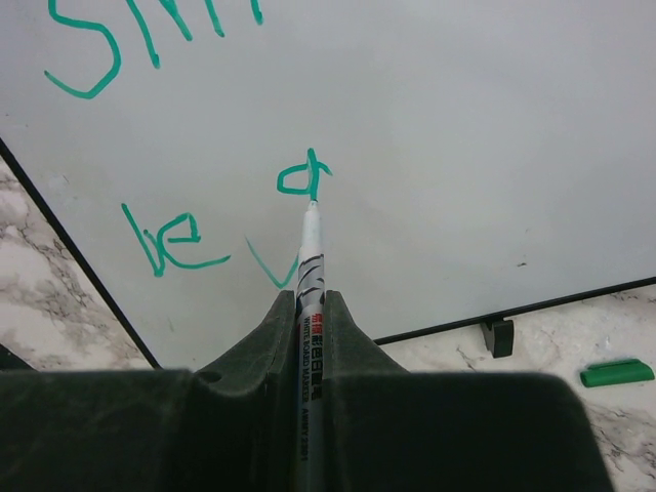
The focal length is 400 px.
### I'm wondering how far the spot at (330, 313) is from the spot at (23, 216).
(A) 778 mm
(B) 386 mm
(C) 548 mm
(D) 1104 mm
(B) 386 mm

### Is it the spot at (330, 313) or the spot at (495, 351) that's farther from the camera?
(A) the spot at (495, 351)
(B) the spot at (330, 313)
(A) the spot at (495, 351)

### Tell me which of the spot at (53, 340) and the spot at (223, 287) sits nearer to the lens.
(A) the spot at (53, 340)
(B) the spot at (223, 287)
(B) the spot at (223, 287)

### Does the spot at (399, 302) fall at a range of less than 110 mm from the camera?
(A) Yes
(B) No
(B) No

